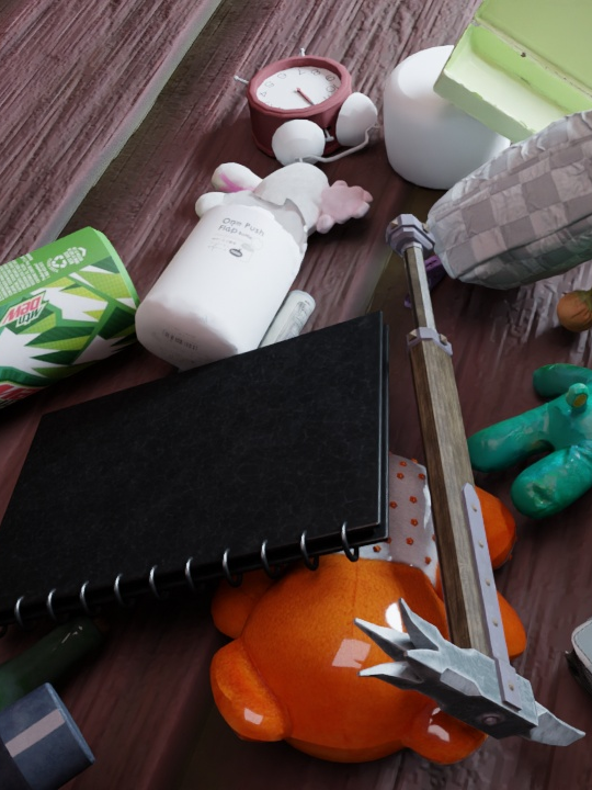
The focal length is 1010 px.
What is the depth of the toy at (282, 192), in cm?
73.1
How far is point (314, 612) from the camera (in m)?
0.456
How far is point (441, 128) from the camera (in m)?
0.704
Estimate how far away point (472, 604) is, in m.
0.497
